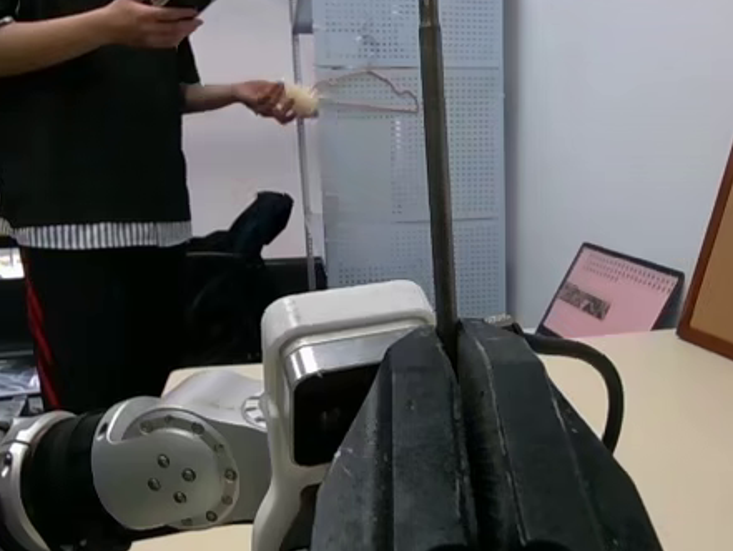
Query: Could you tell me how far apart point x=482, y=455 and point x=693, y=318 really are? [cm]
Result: Approx. 85.6 cm
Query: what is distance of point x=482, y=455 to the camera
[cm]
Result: Approx. 7.0 cm
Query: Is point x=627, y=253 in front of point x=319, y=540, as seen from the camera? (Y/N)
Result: N
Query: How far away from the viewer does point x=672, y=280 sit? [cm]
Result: Approx. 102.1 cm
